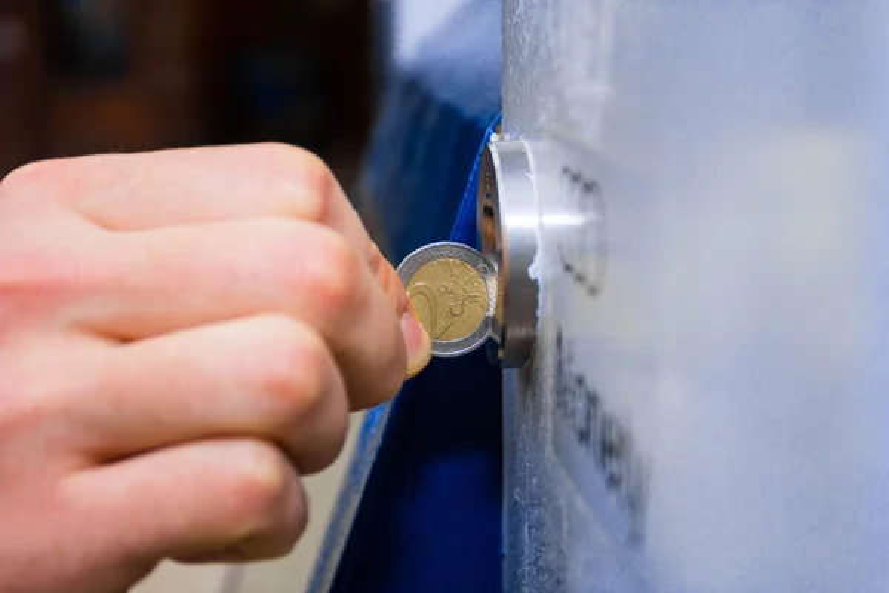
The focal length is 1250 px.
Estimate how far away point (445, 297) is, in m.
0.280
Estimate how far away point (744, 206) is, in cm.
16.1
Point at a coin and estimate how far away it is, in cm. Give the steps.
Position in the image: (451, 295)
Endpoints: (434, 243), (470, 352)
Apparent span = sqrt((470 - 434)**2 + (352 - 243)**2) = 115 px
Actual span ~ 2.5 cm
Depth = focal length * actual span / apparent span = 1250 * 2.5 / 115 = 27.2 cm
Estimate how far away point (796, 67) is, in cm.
15.3
